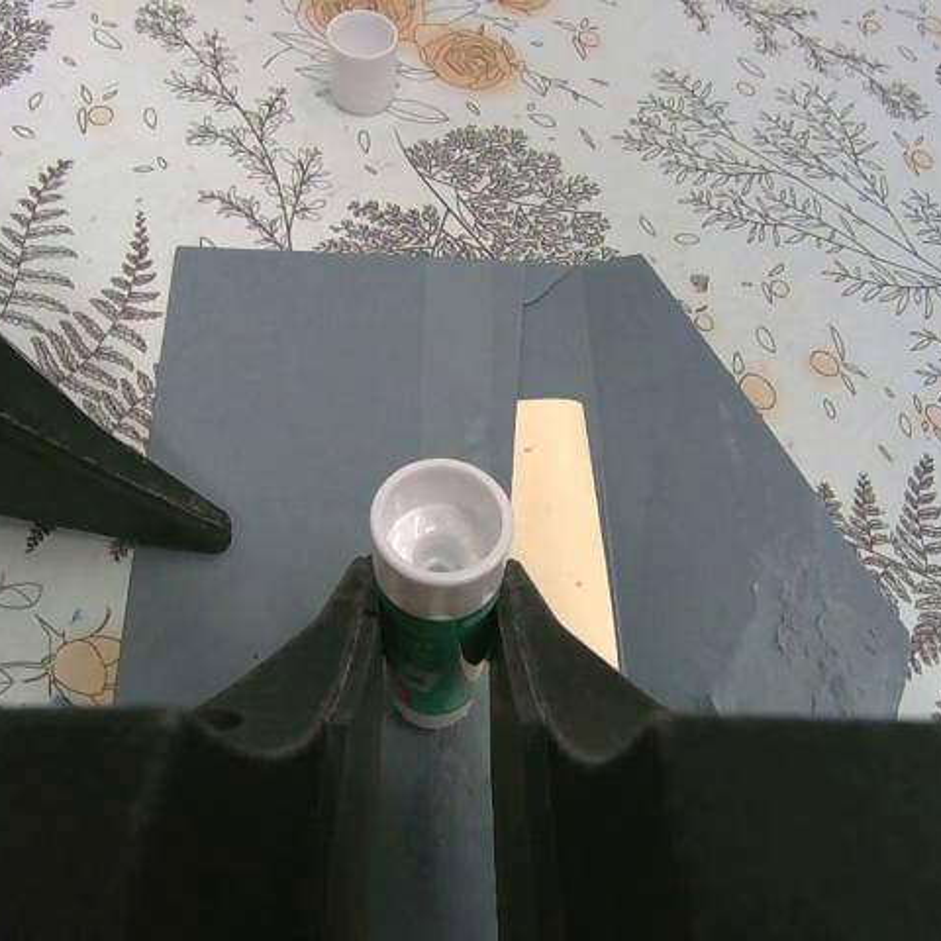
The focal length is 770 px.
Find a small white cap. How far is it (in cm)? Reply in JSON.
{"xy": [359, 34], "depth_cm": 22.3}
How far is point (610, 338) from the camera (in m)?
0.206
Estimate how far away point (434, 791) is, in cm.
15.9
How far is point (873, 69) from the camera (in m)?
0.267
